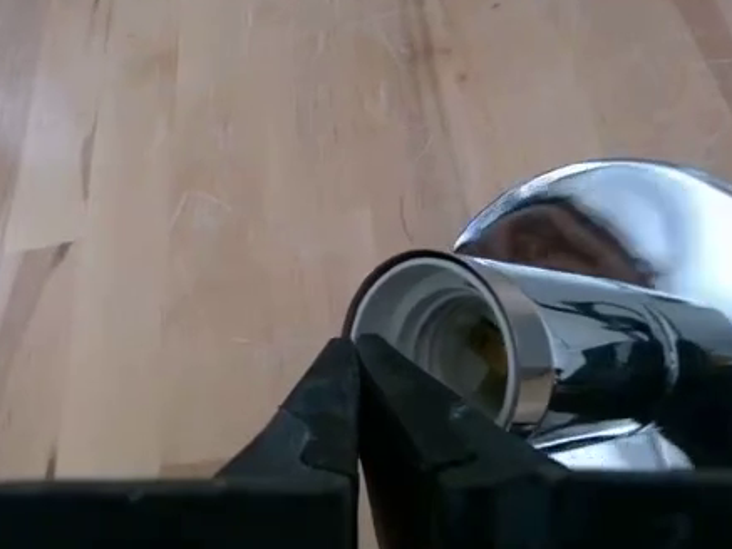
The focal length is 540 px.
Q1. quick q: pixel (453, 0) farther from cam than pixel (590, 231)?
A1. yes

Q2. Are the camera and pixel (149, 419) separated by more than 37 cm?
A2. no

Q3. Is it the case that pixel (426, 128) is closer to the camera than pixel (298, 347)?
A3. no

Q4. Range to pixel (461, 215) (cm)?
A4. About 21 cm.

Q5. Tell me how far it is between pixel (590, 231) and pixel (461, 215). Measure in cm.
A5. It comes to 5 cm.

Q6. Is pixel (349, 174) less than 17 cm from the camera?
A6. no

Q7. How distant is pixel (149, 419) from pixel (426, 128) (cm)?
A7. Close to 16 cm.

